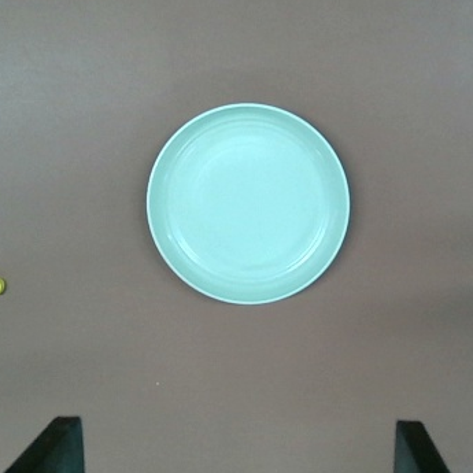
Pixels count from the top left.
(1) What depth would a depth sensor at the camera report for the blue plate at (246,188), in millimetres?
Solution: 538 mm
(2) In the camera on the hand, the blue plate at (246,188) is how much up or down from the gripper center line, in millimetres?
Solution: up by 67 mm
